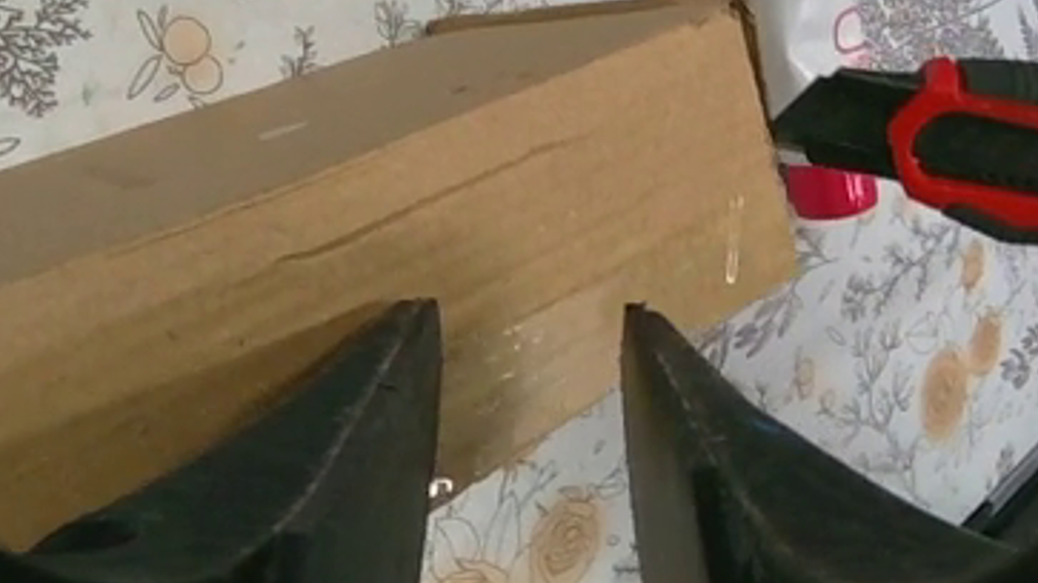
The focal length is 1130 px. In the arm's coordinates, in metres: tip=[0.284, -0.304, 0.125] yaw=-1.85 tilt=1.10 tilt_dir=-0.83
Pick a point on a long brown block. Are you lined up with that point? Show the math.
Long brown block: pixel (218, 258)
Spot straight below the gripper: (480, 324)
Gap right in the picture: about -0.038 m
Gap up in the picture: about 0.011 m
Picture right, in the arm's axes = (cos(yaw), sin(yaw)) = (cos(-1.85), sin(-1.85)) = (-0.276, -0.961)
Picture up, in the arm's axes = (-sin(yaw), cos(yaw)) = (0.961, -0.276)
Move = gap right * picture right + gap up * picture up = -0.038 * (-0.276, -0.961) + 0.011 * (0.961, -0.276) = (0.021, 0.033) m
Goal = tip + move = (0.284, -0.304) + (0.021, 0.033) = (0.305, -0.271) m
Distance to move = sqrt(0.021^2 + 0.033^2) = 0.039 m
Lined up (within 0.02 m)? 0.039 >= 0.02, so no
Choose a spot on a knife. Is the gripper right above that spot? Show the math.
Knife: pixel (1019, 144)
Spot straight below the gripper: (480, 324)
Gap right in the picture: about 0.089 m
Gap up in the picture: about 0.027 m
Picture right, in the arm's axes = (cos(yaw), sin(yaw)) = (cos(-1.85), sin(-1.85)) = (-0.276, -0.961)
Picture up, in the arm's axes = (-sin(yaw), cos(yaw)) = (0.961, -0.276)
Move = gap right * picture right + gap up * picture up = 0.089 * (-0.276, -0.961) + 0.027 * (0.961, -0.276) = (0.001, -0.093) m
Goal = tip + move = (0.284, -0.304) + (0.001, -0.093) = (0.285, -0.397) m
Distance to move = sqrt(0.001^2 + (-0.093)^2) = 0.093 m
Lined up (within 0.02 m)? 0.093 >= 0.02, so no
